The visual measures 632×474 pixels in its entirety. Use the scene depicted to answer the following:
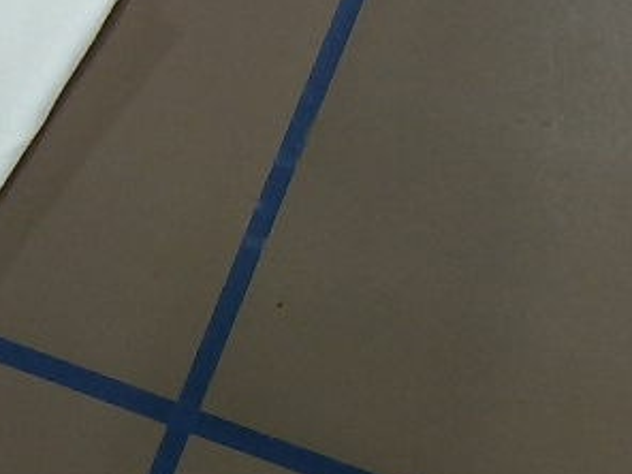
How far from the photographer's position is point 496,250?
0.412m

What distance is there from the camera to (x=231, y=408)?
0.414m

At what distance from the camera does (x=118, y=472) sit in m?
0.414

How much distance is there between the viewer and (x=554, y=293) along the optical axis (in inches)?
15.96

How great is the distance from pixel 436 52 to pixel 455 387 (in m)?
0.147

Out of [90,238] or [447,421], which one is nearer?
[447,421]

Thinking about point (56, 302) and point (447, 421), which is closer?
point (447, 421)

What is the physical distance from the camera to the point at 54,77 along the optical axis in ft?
1.433

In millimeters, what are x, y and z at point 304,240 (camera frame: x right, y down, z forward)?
(-5, 1, 424)

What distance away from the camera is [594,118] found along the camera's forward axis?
418 mm

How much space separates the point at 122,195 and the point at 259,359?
0.307 feet

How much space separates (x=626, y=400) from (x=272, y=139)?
0.613 ft

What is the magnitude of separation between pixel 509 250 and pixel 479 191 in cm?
2.9

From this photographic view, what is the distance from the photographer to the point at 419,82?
43.1 cm

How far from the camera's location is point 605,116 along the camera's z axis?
16.44 inches

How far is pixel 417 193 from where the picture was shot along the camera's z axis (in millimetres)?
421

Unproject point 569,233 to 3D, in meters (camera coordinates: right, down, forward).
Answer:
(0.107, -0.001, 0.410)

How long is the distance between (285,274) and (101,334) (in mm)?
81

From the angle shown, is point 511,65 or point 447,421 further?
point 511,65

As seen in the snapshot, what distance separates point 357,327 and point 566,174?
11.1 cm

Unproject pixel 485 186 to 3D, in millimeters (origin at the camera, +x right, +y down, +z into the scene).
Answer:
(73, -22, 418)
